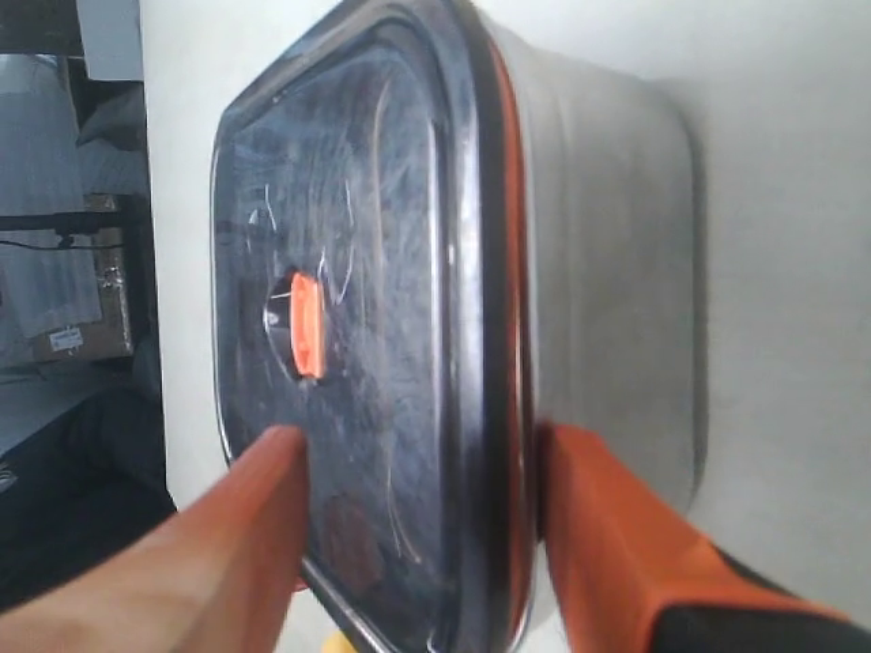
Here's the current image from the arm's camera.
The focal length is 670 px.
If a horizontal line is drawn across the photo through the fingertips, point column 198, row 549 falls below it.
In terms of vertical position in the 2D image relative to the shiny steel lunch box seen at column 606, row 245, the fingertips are further down.
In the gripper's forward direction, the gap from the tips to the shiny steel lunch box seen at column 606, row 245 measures 0.035 meters.
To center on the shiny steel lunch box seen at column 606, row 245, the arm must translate right.
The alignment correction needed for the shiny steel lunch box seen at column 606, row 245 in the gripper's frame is 0.037 meters right and 0.033 meters up.
